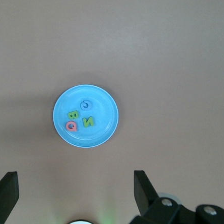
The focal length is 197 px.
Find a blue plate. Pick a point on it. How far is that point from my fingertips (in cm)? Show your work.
Where the fingertips would meet: pixel (76, 174), depth ≈ 16.4 cm
Blue plate: pixel (85, 116), depth ≈ 61.6 cm
Forward = object depth - fingertip depth = 61.6 - 16.4 = 45.2 cm
Right of the fingertips ≈ 0.0 cm
Down from the fingertips ≈ -1.7 cm
Total distance = √(forward² + right² + down²) = √(45.2² + 0.0² + (-1.7)²) = 45.2 cm
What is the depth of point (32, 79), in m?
0.60
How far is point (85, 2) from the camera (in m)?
0.56
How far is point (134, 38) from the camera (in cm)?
57.5
